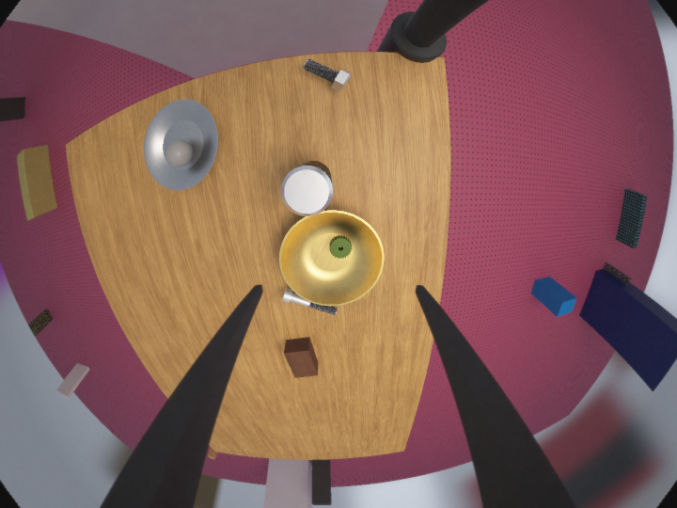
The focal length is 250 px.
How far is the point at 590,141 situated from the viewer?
99.3cm

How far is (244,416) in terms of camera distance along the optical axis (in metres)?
0.61

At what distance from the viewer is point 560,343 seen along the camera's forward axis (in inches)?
68.17

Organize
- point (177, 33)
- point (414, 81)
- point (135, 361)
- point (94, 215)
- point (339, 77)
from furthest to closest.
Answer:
point (135, 361)
point (177, 33)
point (94, 215)
point (414, 81)
point (339, 77)

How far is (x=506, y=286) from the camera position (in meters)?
1.39

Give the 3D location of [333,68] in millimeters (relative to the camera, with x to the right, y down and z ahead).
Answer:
(-8, -272, 302)

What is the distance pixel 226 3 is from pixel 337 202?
0.65 meters

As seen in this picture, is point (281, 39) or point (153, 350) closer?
point (153, 350)

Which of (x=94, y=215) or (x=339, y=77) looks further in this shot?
(x=94, y=215)

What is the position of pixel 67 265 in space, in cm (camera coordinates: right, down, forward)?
(-218.7, 9.5, 119.2)

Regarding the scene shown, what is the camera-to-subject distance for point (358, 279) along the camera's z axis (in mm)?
419

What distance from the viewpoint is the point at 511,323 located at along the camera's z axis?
152.2 cm

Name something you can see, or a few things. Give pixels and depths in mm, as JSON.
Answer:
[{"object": "bowl", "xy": [322, 267], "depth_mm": 424}, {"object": "ball", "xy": [180, 153], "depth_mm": 299}, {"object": "plate", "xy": [181, 127], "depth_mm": 317}, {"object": "block", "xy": [301, 357], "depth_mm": 459}, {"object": "can", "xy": [307, 189], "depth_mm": 245}, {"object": "bolt", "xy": [328, 73], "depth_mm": 288}]

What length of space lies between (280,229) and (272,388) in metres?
0.41

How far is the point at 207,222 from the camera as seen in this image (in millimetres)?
387

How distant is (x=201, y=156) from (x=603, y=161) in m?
2.35

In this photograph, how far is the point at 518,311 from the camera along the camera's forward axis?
58.48 inches

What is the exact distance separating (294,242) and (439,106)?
31.5 cm
